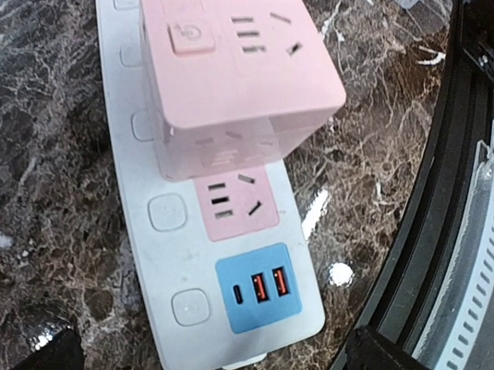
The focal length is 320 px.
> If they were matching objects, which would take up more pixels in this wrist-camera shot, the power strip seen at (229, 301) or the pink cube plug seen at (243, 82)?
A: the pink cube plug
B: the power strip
A: the pink cube plug
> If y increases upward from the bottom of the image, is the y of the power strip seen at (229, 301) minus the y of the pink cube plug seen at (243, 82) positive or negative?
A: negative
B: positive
A: negative
